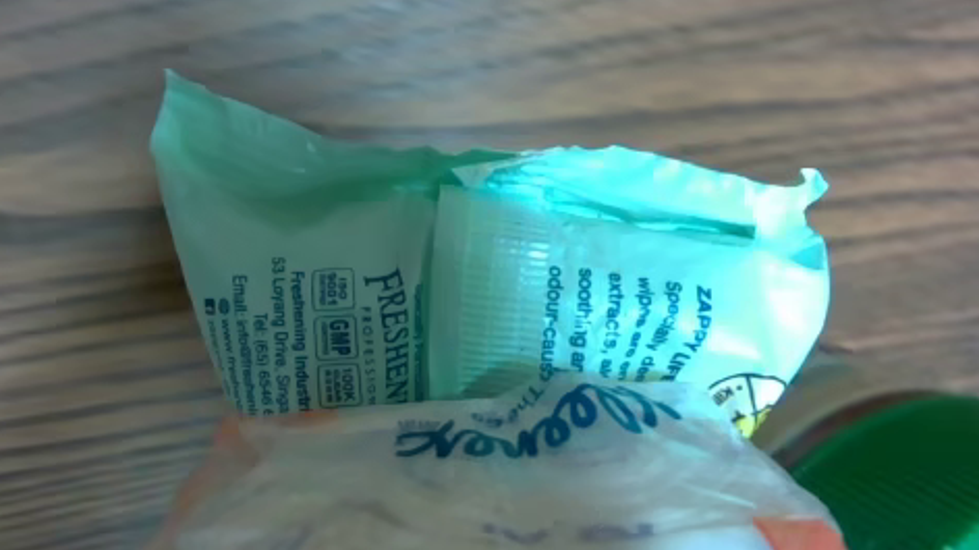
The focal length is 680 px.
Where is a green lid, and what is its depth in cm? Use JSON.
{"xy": [967, 495], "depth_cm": 10.0}
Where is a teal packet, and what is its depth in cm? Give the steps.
Pixel: (415, 275)
Edge pixels: (174, 238), (816, 336)
Span in the image = √((816 - 174)² + (336 - 238)²) = 649 px
Actual span ≈ 9.5 cm
Depth = focal length × actual span / span in the image = 680 × 9.5 / 649 = 10.0 cm
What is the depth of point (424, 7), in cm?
12.6
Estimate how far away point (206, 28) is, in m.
0.119
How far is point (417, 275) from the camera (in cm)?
9.1
